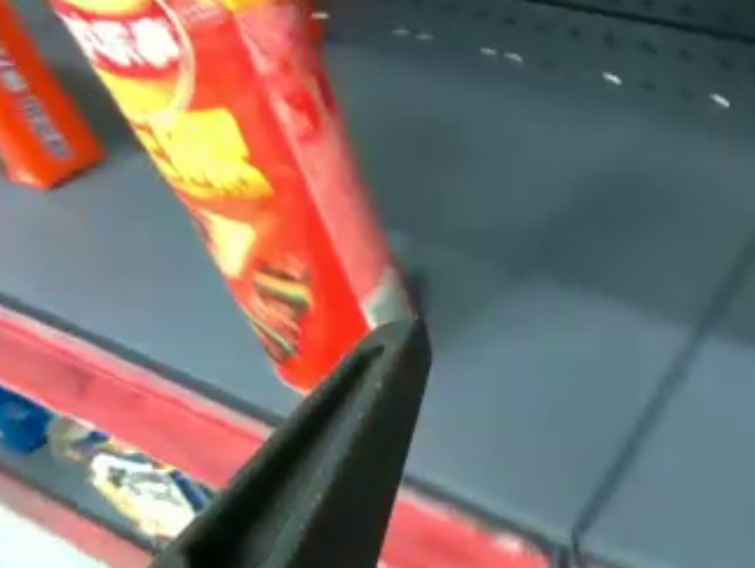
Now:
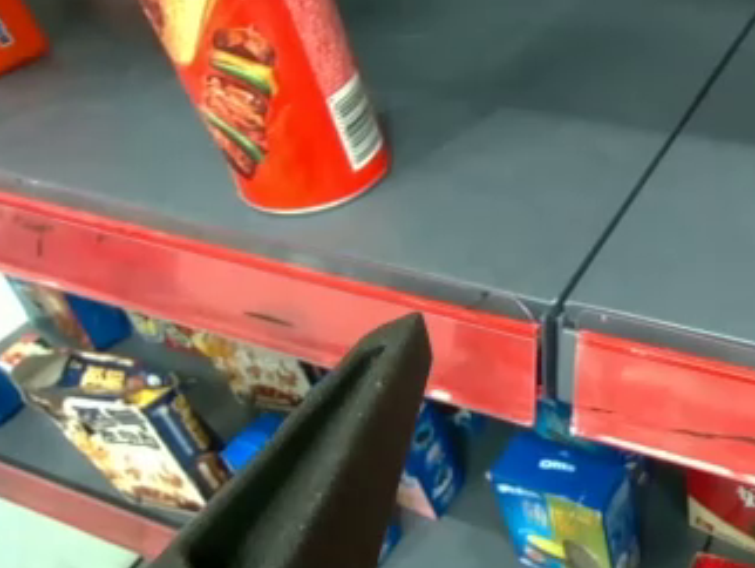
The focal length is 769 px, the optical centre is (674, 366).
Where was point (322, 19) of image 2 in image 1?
[362, 239]
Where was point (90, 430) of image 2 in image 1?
[118, 483]
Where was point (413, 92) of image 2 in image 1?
[450, 248]
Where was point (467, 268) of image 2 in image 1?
[486, 486]
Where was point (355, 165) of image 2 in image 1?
hidden
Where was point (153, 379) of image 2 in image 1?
hidden
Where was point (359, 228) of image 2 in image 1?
hidden
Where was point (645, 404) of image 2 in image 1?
out of view
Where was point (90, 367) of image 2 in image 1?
hidden
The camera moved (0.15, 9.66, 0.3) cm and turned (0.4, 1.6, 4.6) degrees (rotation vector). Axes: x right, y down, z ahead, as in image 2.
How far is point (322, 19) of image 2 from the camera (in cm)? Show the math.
Same point in image 1: (362, 239)
Lens distortion: small
Without the rotation = (362, 239) rotated by (-0.4, -1.6, -4.6) degrees = (328, 270)
Shift in y = 270 - 19 = 251 px
Pixels from centre = 270 - 366 = -96 px
Depth = (focal length × move down - pixels from centre × move ahead) / shift = (769 × 9.66 - (-96) × 0.3) / 251 = (7428.54 - (-28.8)) / 251 = 7457.34 / 251 = 29.7 cm
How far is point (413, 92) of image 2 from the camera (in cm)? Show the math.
Same point in image 1: (450, 248)
Lens distortion: small
Without the rotation = (450, 248) rotated by (-0.4, -1.6, -4.6) degrees = (418, 272)
Shift in y = 272 - 92 = 180 px
Pixels from centre = 272 - 366 = -94 px
Depth = (focal length × move down - pixels from centre × move ahead) / shift = (769 × 9.66 - (-94) × 0.3) / 180 = (7428.54 - (-28.2)) / 180 = 7456.74 / 180 = 41.4 cm
